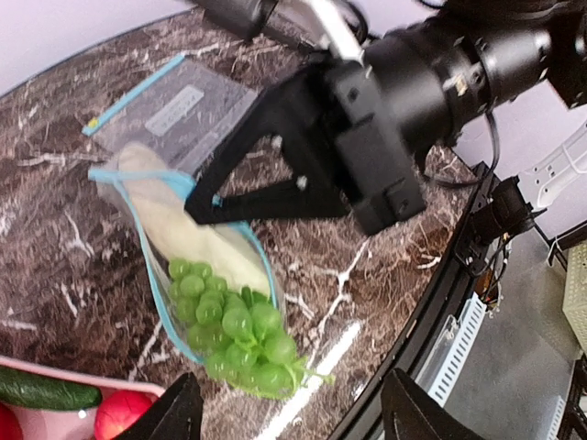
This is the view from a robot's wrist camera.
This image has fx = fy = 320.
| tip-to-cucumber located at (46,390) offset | Left 22.6 centimetres, down 14.0 centimetres, forward 5.9 centimetres. |
